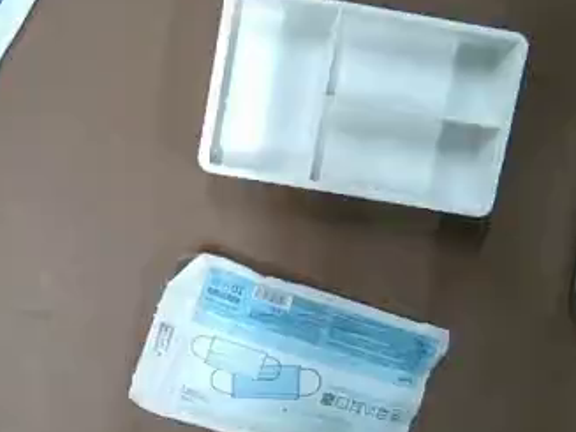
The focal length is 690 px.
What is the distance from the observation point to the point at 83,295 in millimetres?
557

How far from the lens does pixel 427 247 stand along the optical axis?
59.8 cm

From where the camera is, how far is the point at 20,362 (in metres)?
0.554

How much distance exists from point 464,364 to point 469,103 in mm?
221

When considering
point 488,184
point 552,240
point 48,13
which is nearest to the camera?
point 48,13

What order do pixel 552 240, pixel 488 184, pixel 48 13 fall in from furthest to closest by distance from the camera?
pixel 552 240 → pixel 488 184 → pixel 48 13

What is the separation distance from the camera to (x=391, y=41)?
569 millimetres

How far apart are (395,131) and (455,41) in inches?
3.23

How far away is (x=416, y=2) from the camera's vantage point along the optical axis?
57.6cm

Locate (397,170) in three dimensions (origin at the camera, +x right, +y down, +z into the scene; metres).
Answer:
(0.087, -0.037, 0.583)

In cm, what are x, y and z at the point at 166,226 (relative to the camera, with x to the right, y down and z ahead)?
(-10.1, 0.9, 56.2)

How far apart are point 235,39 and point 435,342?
30.3cm

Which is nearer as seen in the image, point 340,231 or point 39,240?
point 39,240

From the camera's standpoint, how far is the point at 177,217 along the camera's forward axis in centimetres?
56.3

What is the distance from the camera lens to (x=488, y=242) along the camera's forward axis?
1.985ft

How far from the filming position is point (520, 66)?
0.563 meters

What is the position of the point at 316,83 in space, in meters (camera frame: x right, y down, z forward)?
(0.021, -0.106, 0.565)

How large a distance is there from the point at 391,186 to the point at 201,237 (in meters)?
0.162

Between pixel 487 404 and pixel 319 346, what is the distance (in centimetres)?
16.1

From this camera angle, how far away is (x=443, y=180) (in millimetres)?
587

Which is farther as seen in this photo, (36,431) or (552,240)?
(552,240)

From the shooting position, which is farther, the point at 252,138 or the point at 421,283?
the point at 421,283

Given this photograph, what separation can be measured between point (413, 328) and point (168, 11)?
33.1 centimetres
